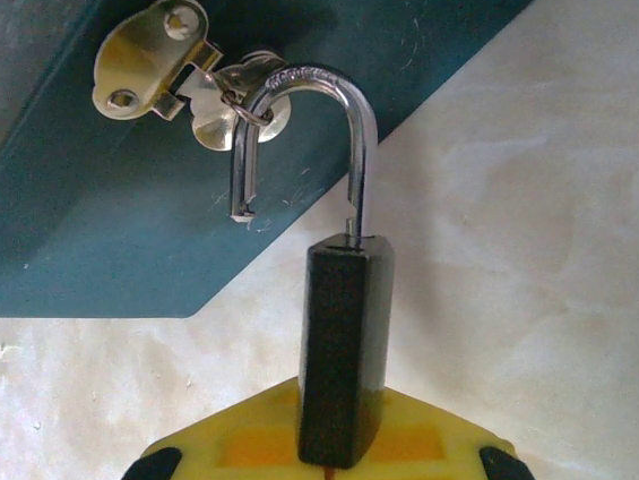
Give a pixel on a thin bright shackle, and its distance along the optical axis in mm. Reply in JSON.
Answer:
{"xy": [362, 140], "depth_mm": 74}

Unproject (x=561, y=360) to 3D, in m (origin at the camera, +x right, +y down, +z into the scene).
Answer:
(0.047, 0.023, 0.085)

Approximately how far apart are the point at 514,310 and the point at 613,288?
0.060 ft

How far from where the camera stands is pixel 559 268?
0.288ft

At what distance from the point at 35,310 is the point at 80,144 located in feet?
0.177

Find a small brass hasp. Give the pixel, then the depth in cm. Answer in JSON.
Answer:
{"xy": [156, 58], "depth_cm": 6.5}

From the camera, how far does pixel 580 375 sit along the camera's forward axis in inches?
3.28

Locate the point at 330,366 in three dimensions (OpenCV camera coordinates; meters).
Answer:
(0.002, 0.018, 0.063)

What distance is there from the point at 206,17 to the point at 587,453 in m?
0.099

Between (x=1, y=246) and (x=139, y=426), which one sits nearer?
(x=1, y=246)

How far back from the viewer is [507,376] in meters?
0.091

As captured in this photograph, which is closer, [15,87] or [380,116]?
[15,87]

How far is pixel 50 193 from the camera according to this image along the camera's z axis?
3.13 inches

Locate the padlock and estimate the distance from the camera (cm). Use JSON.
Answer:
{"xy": [344, 342], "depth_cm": 6.2}

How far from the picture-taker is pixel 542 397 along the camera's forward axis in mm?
86

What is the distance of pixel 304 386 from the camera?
64mm

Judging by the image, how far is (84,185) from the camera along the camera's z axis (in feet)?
0.269

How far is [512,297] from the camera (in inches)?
3.63

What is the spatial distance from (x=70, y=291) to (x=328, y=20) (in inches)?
3.35

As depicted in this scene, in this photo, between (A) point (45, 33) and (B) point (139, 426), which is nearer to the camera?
(A) point (45, 33)
